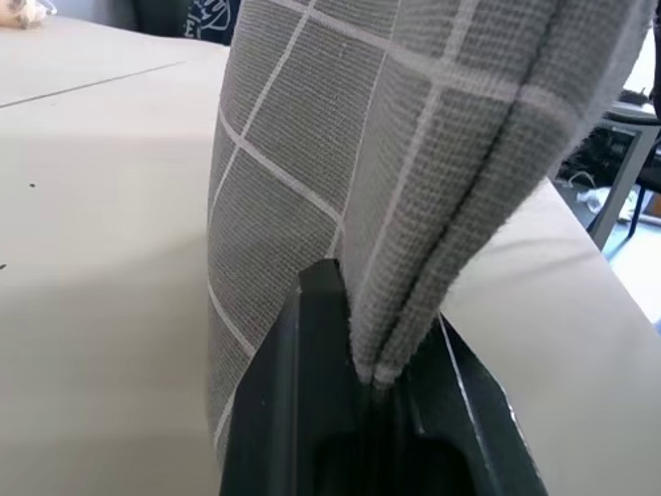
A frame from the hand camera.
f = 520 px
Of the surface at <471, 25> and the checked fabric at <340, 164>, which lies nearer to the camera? the surface at <471, 25>
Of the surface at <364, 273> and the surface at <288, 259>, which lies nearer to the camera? the surface at <364, 273>
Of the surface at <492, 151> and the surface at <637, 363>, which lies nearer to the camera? the surface at <492, 151>
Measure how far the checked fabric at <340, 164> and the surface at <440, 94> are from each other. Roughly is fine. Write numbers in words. four centimetres
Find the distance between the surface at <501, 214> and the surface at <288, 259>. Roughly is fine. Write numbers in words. six centimetres
